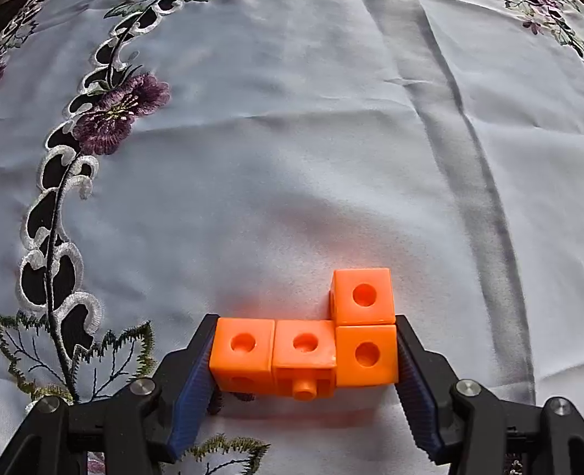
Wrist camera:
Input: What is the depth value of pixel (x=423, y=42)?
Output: 7.4 inches
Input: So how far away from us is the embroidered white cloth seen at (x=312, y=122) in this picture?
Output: 6.4 inches
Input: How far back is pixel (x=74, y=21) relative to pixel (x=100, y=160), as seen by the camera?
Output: 2.0 inches
